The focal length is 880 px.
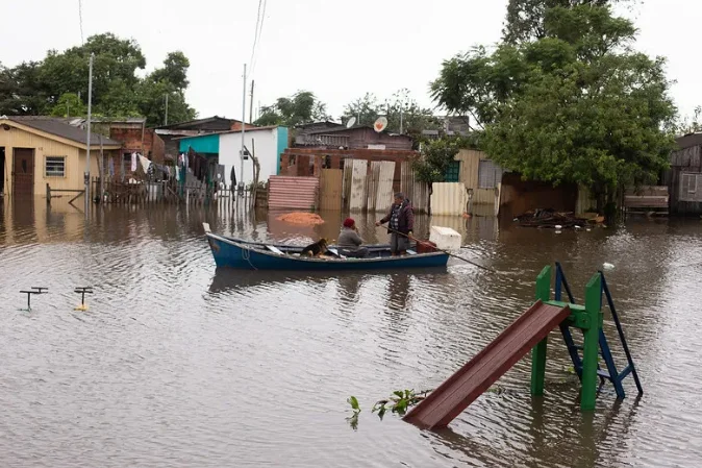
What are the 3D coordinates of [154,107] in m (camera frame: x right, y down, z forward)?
(-12.84, -8.24, 57.59)

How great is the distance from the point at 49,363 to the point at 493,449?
552 cm

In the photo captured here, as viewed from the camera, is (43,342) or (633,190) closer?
(43,342)

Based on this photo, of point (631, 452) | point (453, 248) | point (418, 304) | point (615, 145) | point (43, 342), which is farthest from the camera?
point (615, 145)

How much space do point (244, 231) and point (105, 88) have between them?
35460mm

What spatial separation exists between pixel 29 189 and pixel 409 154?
17.1m

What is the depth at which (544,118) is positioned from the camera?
105 ft

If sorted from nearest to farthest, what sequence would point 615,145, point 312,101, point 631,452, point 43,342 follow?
point 631,452 < point 43,342 < point 615,145 < point 312,101

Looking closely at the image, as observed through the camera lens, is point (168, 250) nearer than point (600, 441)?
No

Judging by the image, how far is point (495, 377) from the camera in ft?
27.8

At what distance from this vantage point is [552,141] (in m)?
30.8

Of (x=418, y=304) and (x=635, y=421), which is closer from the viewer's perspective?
(x=635, y=421)

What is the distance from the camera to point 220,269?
1816 cm

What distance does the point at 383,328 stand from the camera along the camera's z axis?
13.2 m

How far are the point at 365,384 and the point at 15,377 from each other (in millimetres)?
3962

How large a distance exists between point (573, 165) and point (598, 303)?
23147 millimetres

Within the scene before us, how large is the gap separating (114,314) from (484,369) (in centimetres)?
694

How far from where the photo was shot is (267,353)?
11461mm

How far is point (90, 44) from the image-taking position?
63.6 meters

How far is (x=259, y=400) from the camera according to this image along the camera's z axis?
945 cm

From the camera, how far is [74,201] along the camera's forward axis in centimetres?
3653

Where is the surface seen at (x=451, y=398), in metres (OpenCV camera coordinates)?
(0.99, 1.61, 8.63)

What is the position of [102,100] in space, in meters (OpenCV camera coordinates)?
(-15.77, -8.46, 55.91)
